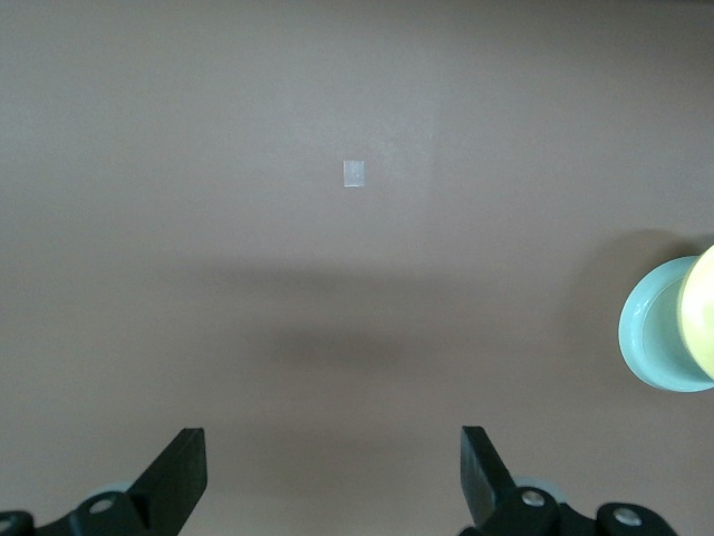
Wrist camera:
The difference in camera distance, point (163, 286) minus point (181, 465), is 39.5 cm.
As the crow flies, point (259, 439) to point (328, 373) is 12.8 cm.
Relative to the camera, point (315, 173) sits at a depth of 50.8 cm.
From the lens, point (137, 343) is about 53.6 cm away.
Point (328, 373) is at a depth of 54.8 cm.
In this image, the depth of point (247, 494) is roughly 57.2 cm.
